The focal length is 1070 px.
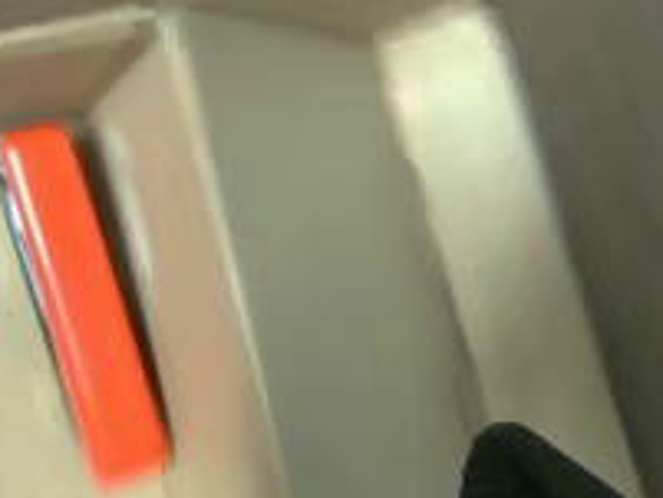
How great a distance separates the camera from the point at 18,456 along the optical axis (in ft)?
1.041

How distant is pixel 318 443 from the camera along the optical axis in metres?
0.262

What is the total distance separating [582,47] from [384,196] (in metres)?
0.125

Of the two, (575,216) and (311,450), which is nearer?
(311,450)

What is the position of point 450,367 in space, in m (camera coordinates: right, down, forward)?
(0.034, 0.035, 0.342)

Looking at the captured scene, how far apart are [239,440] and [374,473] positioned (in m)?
0.037

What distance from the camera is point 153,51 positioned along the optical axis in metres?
0.260

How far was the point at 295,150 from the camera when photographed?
29.0 cm

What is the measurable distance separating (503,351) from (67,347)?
0.467 feet

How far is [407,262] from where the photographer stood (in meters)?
0.335

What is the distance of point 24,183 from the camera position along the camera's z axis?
29.4 cm

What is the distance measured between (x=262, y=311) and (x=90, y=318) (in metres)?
0.067

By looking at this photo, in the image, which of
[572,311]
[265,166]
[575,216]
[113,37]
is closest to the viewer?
[113,37]

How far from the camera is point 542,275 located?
0.329 meters

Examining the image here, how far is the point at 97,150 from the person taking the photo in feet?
1.045

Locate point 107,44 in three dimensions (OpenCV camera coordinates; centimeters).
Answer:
(-5.4, -4.9, 24.9)

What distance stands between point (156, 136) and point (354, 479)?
9.7 centimetres

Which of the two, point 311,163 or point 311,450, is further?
point 311,163

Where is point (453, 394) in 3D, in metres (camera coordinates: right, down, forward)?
(0.035, 0.043, 0.341)

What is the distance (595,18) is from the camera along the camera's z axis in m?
0.416

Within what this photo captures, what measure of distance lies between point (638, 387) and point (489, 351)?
67mm

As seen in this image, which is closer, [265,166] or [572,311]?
[265,166]

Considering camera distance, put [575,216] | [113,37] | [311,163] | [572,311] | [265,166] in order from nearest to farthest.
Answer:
[113,37], [265,166], [311,163], [572,311], [575,216]
